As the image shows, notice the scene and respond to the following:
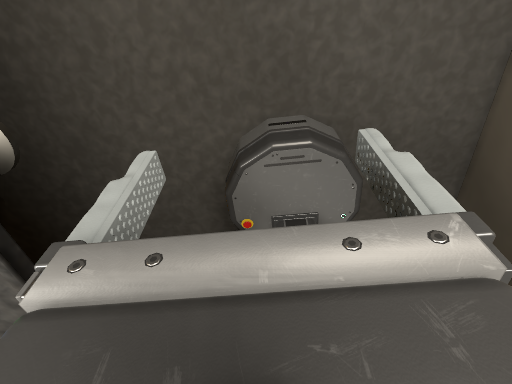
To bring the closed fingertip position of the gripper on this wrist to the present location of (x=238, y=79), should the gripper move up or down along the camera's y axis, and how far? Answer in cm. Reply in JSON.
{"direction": "up", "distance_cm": 39.8}

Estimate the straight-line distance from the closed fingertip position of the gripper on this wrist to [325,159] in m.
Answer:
0.84

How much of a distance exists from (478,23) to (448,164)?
55.4cm

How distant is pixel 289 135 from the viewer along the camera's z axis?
0.96m

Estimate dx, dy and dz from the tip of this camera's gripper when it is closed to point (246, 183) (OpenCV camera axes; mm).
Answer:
(-34, -10, 855)

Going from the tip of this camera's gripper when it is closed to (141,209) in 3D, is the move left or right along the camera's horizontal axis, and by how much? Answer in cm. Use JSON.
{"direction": "left", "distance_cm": 5.4}

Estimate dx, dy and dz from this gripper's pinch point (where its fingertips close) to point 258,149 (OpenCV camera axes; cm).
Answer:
(0.8, -12.2, 79.9)

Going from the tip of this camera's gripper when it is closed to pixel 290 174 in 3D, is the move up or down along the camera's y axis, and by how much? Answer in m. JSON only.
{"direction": "up", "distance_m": 0.040}

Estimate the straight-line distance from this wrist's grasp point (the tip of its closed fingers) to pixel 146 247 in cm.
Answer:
9.7

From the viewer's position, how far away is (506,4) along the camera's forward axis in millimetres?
928

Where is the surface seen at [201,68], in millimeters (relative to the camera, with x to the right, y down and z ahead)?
(-199, -450, 1040)

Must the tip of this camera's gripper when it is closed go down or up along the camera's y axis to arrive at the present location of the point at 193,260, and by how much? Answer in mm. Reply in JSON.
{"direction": "down", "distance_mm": 38}

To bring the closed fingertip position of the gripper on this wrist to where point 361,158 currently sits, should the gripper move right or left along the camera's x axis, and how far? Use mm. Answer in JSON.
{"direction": "right", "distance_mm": 56}

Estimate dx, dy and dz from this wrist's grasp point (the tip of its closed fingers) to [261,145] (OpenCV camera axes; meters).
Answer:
(0.018, -0.137, 0.805)

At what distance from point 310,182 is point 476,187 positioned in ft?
2.59

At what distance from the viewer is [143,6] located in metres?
0.93

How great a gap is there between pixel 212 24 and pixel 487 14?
35.91 inches

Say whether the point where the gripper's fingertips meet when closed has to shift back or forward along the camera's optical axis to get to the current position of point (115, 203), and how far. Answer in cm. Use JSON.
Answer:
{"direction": "back", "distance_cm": 4.3}

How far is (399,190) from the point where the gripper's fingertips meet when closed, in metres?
0.08

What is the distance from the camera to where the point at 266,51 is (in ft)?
3.31
